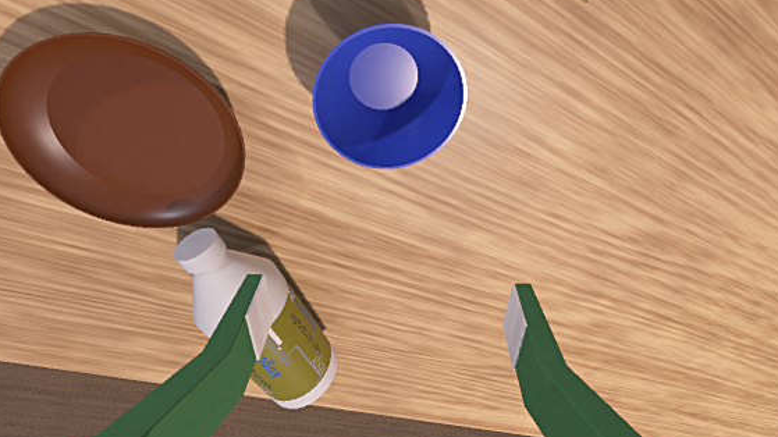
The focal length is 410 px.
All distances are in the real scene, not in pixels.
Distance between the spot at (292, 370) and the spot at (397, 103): 227mm
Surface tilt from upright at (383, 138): 29°
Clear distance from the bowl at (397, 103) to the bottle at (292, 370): 109mm
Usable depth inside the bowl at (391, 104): 39mm
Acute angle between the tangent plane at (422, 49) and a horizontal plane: 59°
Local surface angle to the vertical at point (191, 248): 0°
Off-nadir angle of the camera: 41°
